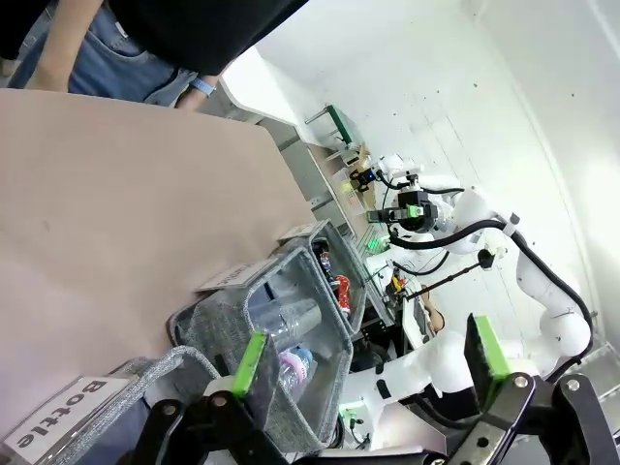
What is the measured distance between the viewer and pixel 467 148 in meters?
3.090

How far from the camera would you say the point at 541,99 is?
2.503m

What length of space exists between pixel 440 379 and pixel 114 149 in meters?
0.837

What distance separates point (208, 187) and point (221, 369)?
13.83 inches

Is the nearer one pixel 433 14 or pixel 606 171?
pixel 606 171

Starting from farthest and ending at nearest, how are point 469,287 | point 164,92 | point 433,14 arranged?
point 469,287
point 433,14
point 164,92

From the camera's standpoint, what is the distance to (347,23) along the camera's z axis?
260.0 cm

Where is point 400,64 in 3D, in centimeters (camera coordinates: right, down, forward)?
(87.4, -168.8, 304.2)

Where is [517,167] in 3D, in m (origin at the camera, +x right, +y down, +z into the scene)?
(2.050, -0.704, 3.001)

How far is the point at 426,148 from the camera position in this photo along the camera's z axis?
10.472ft

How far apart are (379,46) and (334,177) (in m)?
1.957

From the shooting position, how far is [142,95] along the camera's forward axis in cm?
56.3

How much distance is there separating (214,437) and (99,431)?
6.35 inches

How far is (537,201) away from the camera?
9.932 feet

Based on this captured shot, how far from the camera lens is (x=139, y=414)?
28.5cm

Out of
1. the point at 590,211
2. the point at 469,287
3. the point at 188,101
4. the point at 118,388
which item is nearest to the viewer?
the point at 118,388

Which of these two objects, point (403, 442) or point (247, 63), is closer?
point (403, 442)

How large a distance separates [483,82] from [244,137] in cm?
300.9

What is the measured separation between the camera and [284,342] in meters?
0.569

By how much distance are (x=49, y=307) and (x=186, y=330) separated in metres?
0.167

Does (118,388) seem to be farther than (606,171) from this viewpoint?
No

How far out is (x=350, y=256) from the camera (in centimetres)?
93.4

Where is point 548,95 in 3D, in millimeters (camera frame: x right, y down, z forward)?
(2038, -1222, 2328)
